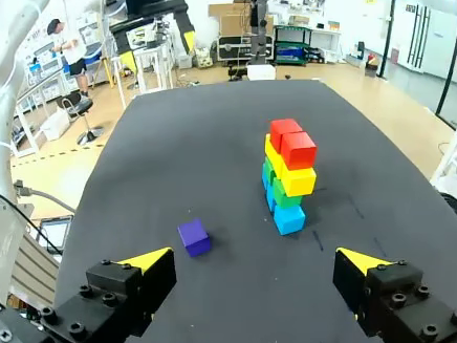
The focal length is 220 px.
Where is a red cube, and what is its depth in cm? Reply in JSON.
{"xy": [299, 149], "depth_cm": 22.8}
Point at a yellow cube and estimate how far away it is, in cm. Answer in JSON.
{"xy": [299, 181], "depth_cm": 24.0}
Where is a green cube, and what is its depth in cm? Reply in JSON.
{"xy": [282, 199], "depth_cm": 26.6}
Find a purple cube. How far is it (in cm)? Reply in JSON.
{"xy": [194, 236], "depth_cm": 24.1}
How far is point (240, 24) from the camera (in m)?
2.923
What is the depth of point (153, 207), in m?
0.306
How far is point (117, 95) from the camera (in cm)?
263.2
